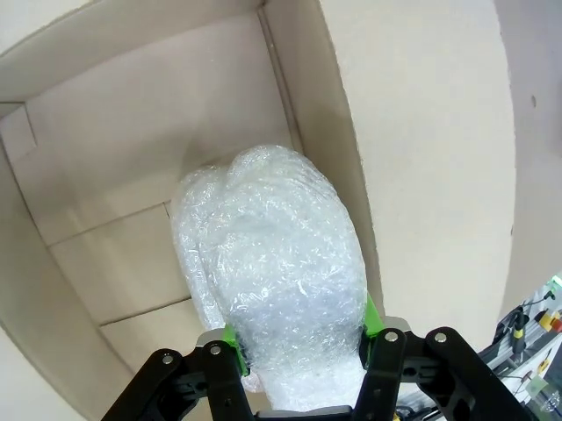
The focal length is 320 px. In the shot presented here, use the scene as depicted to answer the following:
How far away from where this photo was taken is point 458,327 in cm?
22.6

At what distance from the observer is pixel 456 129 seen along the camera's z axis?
15.9 cm

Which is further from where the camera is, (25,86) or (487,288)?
(487,288)

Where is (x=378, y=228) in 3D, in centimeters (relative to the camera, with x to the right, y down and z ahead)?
(5.6, 0.8, 17.4)

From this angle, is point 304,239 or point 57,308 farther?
point 57,308

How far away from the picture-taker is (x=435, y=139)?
16.0 cm

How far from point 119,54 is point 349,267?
0.219 metres

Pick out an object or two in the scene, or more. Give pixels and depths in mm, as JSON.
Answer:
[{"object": "box floor", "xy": [133, 115], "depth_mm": 216}, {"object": "wrapped clock", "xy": [273, 273], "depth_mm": 110}]

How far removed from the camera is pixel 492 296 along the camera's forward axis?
22.2 cm

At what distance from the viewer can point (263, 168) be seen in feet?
0.422

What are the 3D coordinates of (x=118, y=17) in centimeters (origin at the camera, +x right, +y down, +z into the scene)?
(-8.7, -10.6, 13.2)

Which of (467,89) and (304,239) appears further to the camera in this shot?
(467,89)

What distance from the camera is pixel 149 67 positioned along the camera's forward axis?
207 mm

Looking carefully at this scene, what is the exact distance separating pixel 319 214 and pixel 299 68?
0.379ft

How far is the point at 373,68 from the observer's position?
140mm

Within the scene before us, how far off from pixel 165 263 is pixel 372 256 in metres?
0.175

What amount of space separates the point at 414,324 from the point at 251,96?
0.211m

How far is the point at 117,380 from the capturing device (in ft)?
0.864
